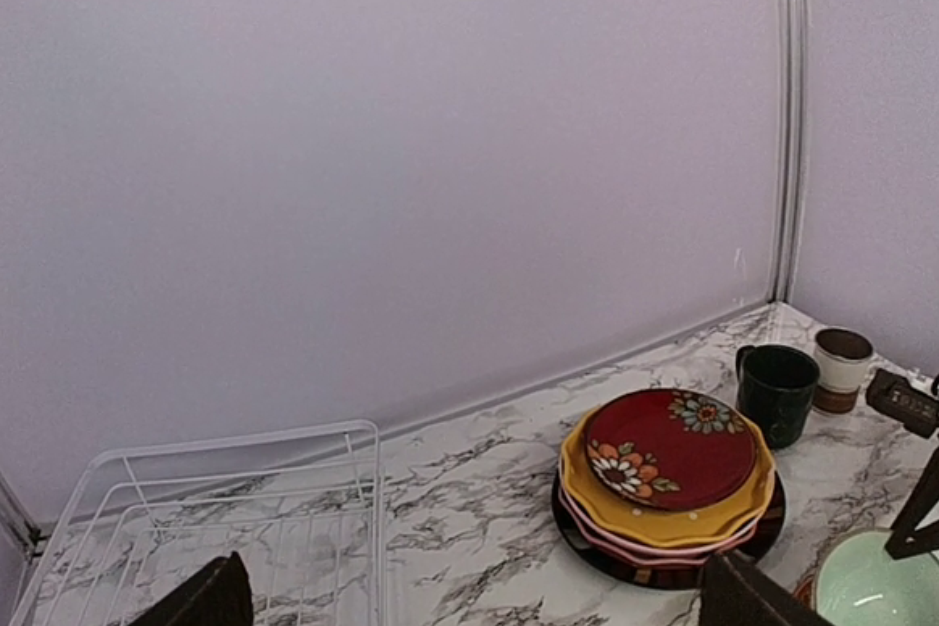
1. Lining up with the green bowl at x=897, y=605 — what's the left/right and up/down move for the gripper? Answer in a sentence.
The in-plane displacement between the gripper axis and the green bowl amounts to 30.1 cm to the right and 21.0 cm down.
